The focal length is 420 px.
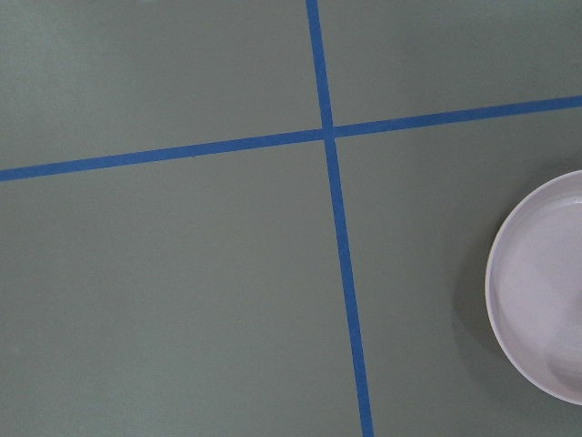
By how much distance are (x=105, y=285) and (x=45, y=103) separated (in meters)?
0.18

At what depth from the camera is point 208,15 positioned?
38.6 cm

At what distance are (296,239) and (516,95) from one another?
0.24 metres

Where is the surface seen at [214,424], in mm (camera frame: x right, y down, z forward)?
(-70, 186, 384)

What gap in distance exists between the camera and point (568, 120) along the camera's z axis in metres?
0.38

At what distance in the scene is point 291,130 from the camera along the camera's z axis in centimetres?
38.5

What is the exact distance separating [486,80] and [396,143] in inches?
3.92

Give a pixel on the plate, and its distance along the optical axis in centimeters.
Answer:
[536, 292], 37.5 centimeters

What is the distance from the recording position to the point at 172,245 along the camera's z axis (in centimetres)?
38.6

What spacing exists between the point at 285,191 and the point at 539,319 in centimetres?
25.3

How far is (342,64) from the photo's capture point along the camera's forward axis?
15.15 inches

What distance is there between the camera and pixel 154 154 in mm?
386

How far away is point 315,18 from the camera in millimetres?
385

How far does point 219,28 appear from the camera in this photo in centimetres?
38.6

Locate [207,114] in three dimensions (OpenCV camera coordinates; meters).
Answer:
(-0.076, -0.097, 0.386)
